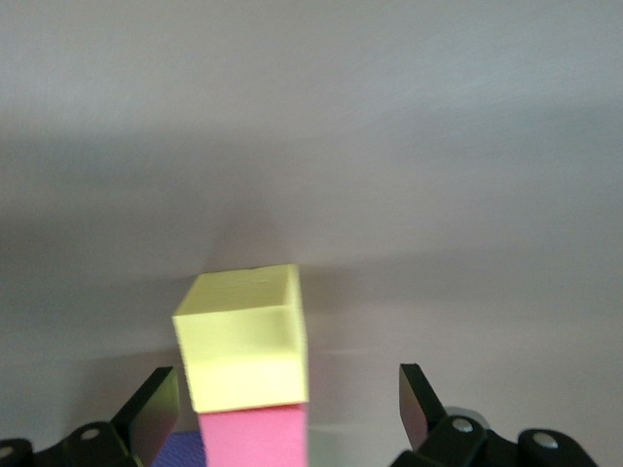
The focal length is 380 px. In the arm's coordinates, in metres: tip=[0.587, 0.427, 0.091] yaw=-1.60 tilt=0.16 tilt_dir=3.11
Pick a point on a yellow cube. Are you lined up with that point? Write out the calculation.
Yellow cube: at (244, 336)
Spot straight below the gripper: (292, 335)
Error right in the picture ≈ -0.024 m
Error up in the picture ≈ 0.001 m
Picture right, in the arm's axes = (cos(yaw), sin(yaw)) = (cos(-1.60), sin(-1.60)) = (-0.029, -1.000)
Picture up, in the arm's axes = (-sin(yaw), cos(yaw)) = (1.000, -0.029)
Move = error right · picture right + error up · picture up = -0.024 · (-0.029, -1.000) + 0.001 · (1.000, -0.029) = (0.002, 0.024) m
New position = tip + move = (0.587, 0.427) + (0.002, 0.024) = (0.589, 0.451) m
Length of the move = √(0.002² + 0.024²) = 0.024 m
Lined up (within 0.02 m)? 0.024 ≥ 0.02, so no
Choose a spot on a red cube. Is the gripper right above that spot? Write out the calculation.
Red cube: at (254, 437)
Spot straight below the gripper: (292, 335)
Error right in the picture ≈ -0.025 m
Error up in the picture ≈ -0.070 m
Picture right, in the arm's axes = (cos(yaw), sin(yaw)) = (cos(-1.60), sin(-1.60)) = (-0.029, -1.000)
Picture up, in the arm's axes = (-sin(yaw), cos(yaw)) = (1.000, -0.029)
Move = error right · picture right + error up · picture up = -0.025 · (-0.029, -1.000) + (-0.070) · (1.000, -0.029) = (-0.069, 0.027) m
New position = tip + move = (0.587, 0.427) + (-0.069, 0.027) = (0.518, 0.454) m
Length of the move = √((-0.069)² + 0.027²) = 0.074 m
Lined up (within 0.02 m)? 0.074 ≥ 0.02, so no
